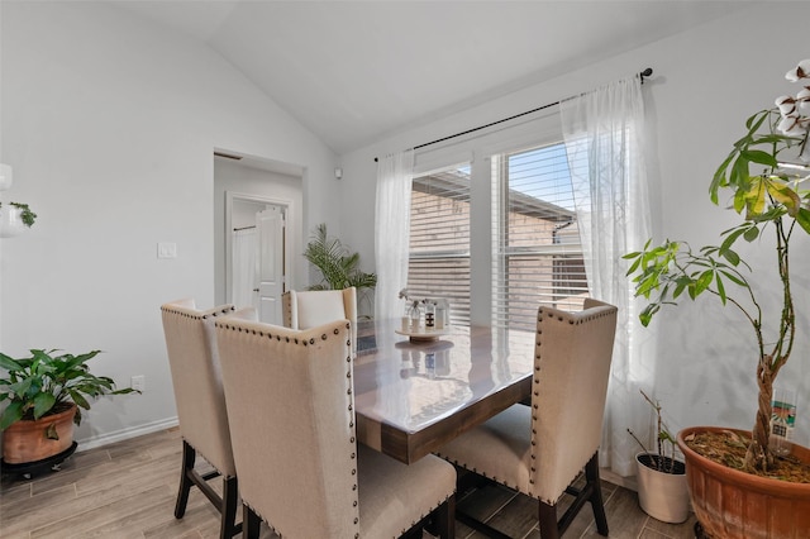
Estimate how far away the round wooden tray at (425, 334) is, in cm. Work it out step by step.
Edges: (395, 332), (449, 332)
Actual size ≈ 28.0 cm
Size in pixels = 449 - 395 = 54 px
Focal length ≈ 380 px
Depth = focal length * actual size / size in pixels = 380 * 28.0 / 54 = 197.0 cm
